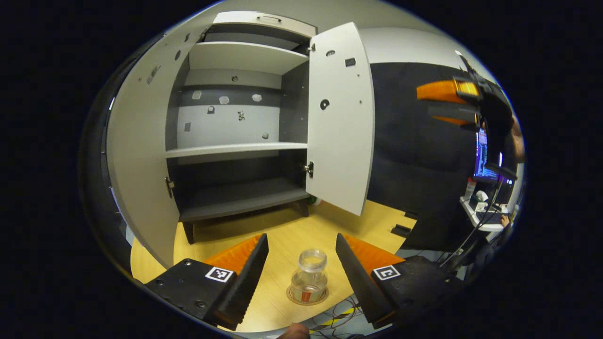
The distance from the camera to the cabinet seen at column 235, row 150 is 37.1 cm.
The distance from the camera to point column 393, row 165 is 98.5 cm.
The distance from the camera to the worktop seen at column 283, row 236 is 45.9 cm.
The distance from the camera to point column 320, row 215 is 60.1 cm.
The distance from the camera to point column 197, row 194 is 46.0 cm.
The distance from the camera to point column 231, row 93 is 53.1 cm.
The distance from the camera to point column 259, row 133 exceeds that to point column 305, row 97 by 16.5 cm.
Relative to the camera, point column 180, row 146 sits at a depth of 46.9 cm.
